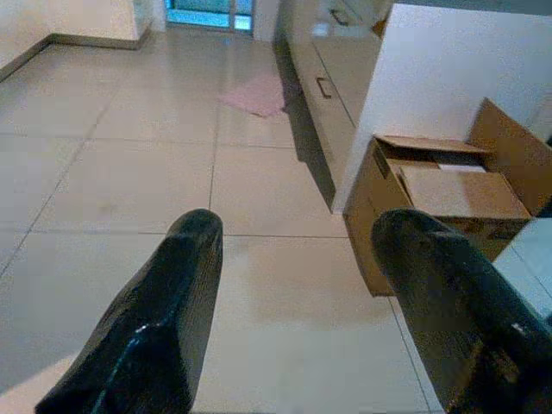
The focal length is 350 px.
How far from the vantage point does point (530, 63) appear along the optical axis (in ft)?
2.946

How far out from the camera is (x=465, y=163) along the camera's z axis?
37.60 inches

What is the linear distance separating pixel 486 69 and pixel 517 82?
0.336 ft

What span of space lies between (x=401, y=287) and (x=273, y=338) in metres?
0.831

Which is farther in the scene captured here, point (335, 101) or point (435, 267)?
point (335, 101)

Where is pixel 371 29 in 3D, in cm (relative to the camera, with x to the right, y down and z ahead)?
(24.7, -45.6, 91.4)

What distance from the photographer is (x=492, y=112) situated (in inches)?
37.17

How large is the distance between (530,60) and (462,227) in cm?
47.4

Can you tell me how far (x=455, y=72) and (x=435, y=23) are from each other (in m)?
0.145

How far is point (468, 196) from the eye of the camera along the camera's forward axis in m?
0.839

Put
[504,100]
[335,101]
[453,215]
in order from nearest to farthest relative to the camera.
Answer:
1. [453,215]
2. [504,100]
3. [335,101]

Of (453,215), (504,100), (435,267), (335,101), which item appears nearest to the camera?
(435,267)

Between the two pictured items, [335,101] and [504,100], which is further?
[335,101]

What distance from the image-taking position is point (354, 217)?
111.2cm

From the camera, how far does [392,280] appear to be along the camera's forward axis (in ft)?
0.313

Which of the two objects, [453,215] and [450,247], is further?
[453,215]

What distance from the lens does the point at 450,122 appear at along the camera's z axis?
39.31 inches

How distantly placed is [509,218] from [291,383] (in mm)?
626

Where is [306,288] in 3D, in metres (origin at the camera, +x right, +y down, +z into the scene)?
(0.083, 0.233, 0.975)

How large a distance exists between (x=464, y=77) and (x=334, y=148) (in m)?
0.444

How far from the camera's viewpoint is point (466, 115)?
0.984 m

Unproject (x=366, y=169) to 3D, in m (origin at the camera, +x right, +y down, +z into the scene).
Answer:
(0.264, -0.103, 1.041)

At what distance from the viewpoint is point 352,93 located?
1043mm
